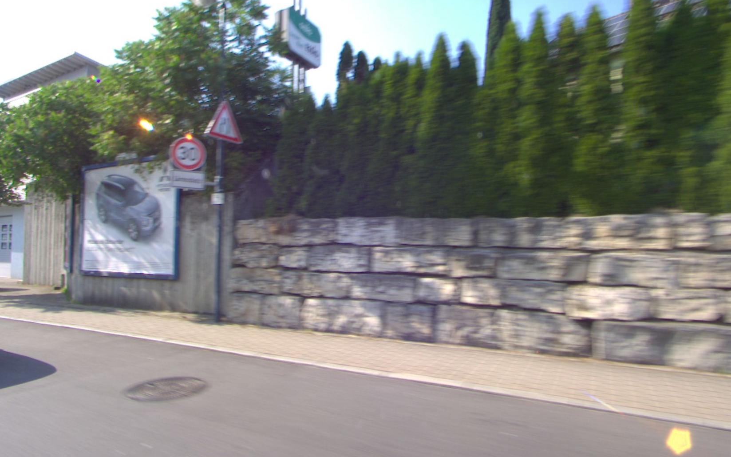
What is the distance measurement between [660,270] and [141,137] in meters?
11.3

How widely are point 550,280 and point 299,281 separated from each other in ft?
14.0

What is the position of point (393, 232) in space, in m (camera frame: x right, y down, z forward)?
(0.47, 0.08, 7.49)

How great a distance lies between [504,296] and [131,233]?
28.9 ft

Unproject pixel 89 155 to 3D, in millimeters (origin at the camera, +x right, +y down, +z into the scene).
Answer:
(-7466, -1886, 11803)

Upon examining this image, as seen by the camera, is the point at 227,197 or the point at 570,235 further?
the point at 227,197

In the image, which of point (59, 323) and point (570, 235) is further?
point (59, 323)

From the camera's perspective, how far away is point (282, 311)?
791 cm

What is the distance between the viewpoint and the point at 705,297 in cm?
528

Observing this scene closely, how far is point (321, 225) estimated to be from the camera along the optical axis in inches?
321

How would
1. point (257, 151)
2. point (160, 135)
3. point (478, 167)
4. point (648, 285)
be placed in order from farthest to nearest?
point (257, 151) → point (160, 135) → point (478, 167) → point (648, 285)

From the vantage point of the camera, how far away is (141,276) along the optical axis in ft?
33.4

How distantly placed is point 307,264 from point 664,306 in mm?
5468

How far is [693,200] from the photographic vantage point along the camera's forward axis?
5.82 metres

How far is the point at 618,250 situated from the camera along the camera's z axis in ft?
19.7

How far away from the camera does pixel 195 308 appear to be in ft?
30.8

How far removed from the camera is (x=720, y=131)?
5.85 m

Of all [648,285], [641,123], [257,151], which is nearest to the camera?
[648,285]

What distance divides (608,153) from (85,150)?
12.5 m

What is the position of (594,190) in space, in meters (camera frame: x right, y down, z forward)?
(3.29, -0.52, 6.31)

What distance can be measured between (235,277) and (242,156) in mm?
2598

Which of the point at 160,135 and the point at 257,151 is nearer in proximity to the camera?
the point at 160,135

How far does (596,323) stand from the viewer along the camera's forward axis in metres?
5.88
